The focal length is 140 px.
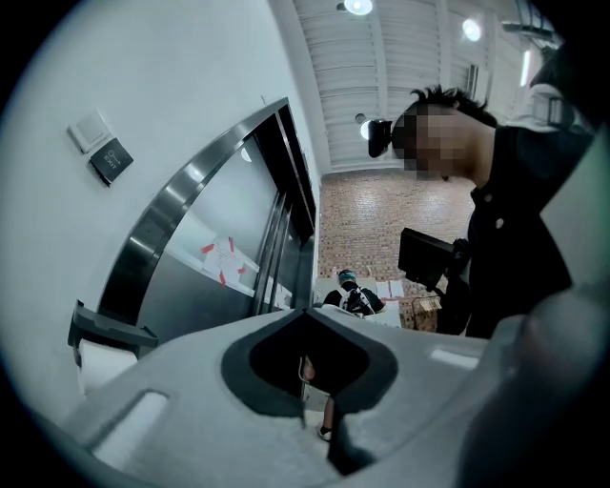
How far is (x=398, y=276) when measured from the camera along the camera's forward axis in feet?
7.712

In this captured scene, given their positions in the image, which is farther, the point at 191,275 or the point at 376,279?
the point at 376,279

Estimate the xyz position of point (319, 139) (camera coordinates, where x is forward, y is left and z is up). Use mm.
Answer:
(4056, -427, 3342)

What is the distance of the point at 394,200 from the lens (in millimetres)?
3586

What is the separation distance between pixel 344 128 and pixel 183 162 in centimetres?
527.7

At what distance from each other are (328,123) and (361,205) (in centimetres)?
295.7

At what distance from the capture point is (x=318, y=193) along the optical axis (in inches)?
163.48

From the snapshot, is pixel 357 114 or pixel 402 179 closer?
pixel 357 114

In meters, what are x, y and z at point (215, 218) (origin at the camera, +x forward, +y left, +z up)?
(0.732, 0.515, 0.136)

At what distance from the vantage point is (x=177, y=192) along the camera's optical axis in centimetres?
32.0

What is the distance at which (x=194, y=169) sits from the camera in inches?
14.62

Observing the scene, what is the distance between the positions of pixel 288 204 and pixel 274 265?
875 millimetres

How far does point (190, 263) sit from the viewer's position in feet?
1.825

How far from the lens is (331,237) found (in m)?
3.221

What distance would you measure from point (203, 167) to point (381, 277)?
2.814 metres

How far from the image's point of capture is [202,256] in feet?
2.066

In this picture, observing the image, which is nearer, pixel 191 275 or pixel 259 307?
pixel 191 275
